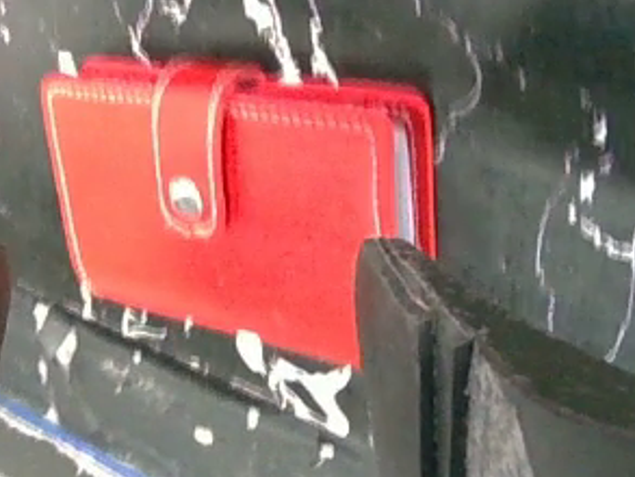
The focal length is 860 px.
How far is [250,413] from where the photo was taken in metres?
0.284

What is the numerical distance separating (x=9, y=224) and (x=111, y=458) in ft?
0.355

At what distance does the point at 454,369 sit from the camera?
9.7 centimetres

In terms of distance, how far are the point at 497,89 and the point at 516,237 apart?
36mm

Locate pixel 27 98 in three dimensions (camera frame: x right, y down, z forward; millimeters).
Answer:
(-91, -44, 257)

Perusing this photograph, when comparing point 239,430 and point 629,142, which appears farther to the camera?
point 239,430

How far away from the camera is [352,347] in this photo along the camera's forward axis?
0.215m

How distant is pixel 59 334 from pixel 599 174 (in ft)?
0.695

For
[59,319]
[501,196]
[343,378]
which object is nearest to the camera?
[501,196]

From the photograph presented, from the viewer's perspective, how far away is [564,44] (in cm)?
17.3

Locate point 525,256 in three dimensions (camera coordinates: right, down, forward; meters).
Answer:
(0.047, 0.004, 0.203)

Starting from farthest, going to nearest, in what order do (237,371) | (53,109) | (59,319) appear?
1. (59,319)
2. (237,371)
3. (53,109)

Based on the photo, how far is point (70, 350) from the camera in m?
0.320

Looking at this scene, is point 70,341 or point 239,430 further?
point 70,341

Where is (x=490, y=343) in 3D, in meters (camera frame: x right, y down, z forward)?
(0.019, 0.011, 0.096)

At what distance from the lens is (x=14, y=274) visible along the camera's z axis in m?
0.309

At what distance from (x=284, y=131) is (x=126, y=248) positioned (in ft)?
0.227

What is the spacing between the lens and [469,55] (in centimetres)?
18.4

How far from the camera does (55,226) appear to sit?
0.283 metres

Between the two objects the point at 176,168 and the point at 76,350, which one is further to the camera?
the point at 76,350

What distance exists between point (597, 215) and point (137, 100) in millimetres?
110

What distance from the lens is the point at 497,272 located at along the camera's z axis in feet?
0.685

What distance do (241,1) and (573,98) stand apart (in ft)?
0.262
